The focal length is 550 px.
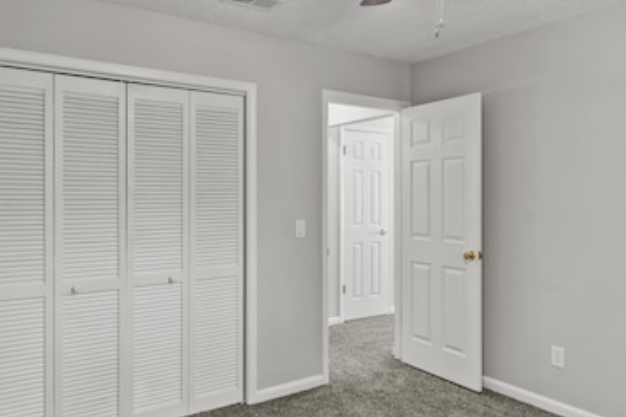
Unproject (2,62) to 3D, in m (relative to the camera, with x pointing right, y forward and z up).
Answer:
(-1.55, 2.69, 0.73)

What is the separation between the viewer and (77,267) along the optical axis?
2.93 m

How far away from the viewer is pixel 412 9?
3.08 m

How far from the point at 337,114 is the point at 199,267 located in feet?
9.66

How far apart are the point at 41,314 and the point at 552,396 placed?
2999 mm

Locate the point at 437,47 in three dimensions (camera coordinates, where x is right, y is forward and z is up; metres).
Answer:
(0.88, 3.84, 1.14)

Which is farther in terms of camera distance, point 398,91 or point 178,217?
point 398,91

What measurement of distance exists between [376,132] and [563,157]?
3022 mm

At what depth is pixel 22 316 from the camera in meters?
2.78

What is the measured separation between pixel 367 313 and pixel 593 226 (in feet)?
10.7

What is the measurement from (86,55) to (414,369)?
10.2 ft

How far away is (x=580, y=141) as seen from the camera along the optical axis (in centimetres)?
322

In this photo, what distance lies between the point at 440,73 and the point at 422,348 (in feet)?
6.78

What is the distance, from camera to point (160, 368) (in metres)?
3.24

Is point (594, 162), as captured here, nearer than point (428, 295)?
Yes

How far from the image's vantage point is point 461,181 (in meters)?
3.75

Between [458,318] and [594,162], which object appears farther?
[458,318]

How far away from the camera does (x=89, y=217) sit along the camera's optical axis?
9.72ft

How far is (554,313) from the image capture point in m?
3.39

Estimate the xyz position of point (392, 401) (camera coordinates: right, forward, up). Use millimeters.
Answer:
(513, 3551, -1241)

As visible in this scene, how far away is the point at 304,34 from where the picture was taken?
354 cm
